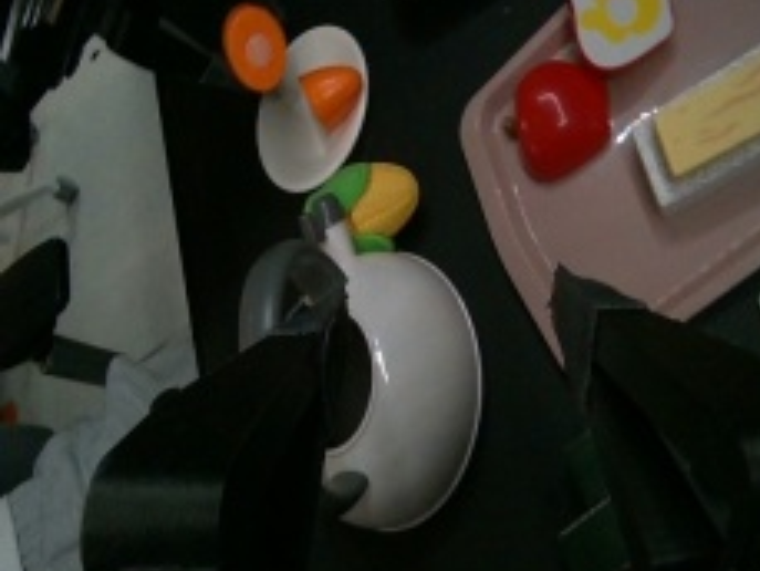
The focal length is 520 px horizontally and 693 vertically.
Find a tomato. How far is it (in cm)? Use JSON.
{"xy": [562, 117], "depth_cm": 28.2}
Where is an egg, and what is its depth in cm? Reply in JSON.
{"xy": [615, 1], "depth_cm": 27.7}
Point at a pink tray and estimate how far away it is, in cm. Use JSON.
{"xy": [748, 217], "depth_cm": 25.0}
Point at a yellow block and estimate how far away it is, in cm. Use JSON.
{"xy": [748, 101], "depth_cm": 23.0}
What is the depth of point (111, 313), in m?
1.556
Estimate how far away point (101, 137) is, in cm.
178.0
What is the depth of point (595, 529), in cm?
22.1
